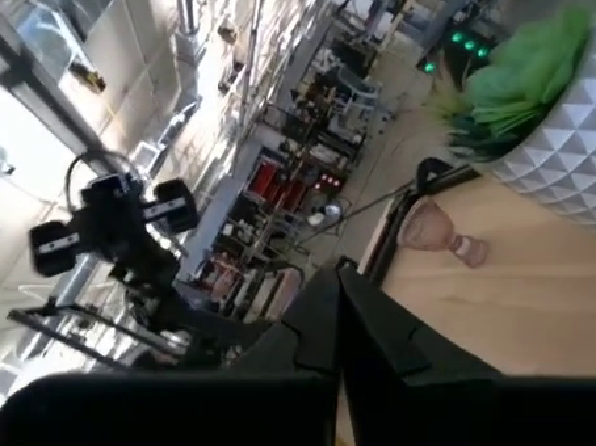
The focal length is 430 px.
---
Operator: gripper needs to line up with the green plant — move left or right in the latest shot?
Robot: right
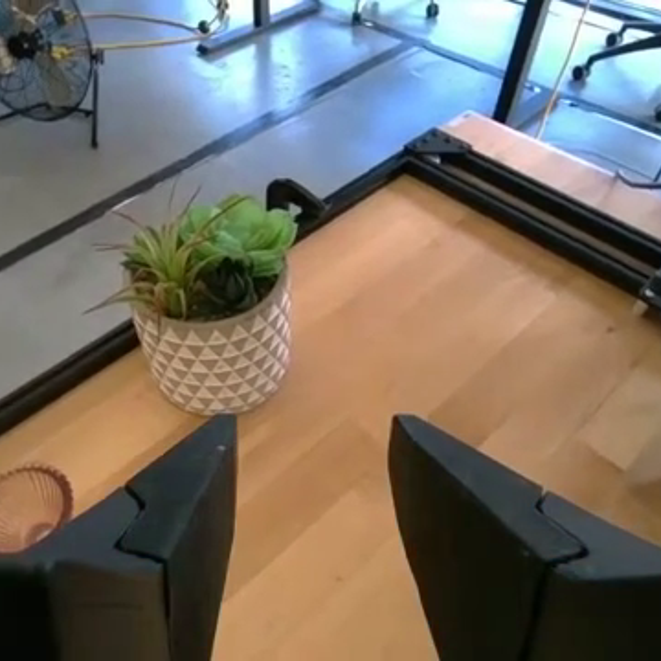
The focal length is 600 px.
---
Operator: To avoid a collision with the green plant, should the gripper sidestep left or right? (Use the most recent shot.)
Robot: right
